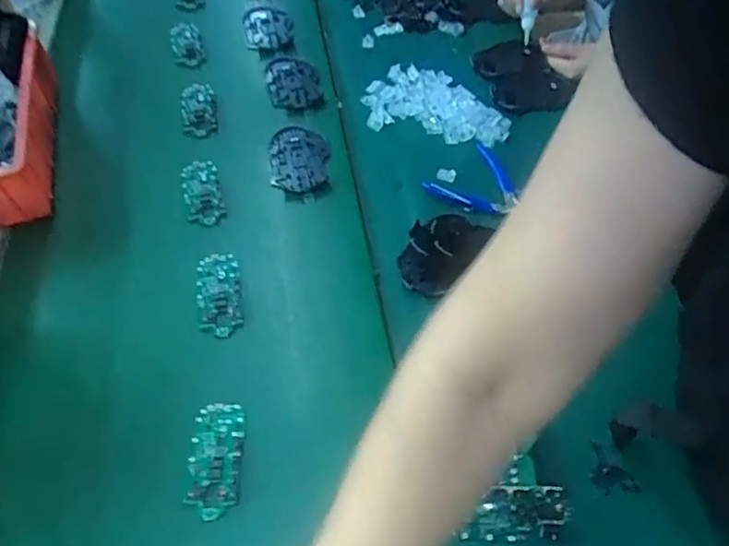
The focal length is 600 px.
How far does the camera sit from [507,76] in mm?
822

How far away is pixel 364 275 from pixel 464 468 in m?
0.358

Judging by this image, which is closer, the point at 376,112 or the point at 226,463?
the point at 226,463

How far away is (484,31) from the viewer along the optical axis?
2.811ft

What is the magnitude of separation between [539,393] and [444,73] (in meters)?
0.610

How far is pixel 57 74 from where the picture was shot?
0.803 metres

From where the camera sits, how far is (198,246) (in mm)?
664

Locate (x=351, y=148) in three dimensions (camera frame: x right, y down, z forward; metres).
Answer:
(-0.017, -0.155, 0.745)

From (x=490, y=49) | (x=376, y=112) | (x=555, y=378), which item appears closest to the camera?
(x=555, y=378)

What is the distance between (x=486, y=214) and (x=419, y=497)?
39.8cm

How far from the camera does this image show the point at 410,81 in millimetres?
801

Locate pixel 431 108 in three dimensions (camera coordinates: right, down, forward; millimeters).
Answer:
(86, -212, 767)

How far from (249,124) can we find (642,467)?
24.22 inches

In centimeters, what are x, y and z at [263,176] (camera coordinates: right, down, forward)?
(-12.2, -11.6, 71.9)

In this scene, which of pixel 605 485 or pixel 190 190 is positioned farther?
pixel 190 190

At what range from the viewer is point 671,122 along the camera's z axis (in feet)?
0.914

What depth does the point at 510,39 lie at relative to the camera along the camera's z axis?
0.857 m

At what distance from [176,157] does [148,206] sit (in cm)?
7.8

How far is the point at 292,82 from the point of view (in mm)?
827

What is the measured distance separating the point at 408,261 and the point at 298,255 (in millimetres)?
123

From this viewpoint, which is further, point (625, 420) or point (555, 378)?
point (625, 420)

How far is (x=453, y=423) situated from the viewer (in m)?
0.315

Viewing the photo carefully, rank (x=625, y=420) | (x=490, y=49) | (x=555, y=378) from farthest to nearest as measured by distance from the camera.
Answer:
(x=490, y=49), (x=625, y=420), (x=555, y=378)
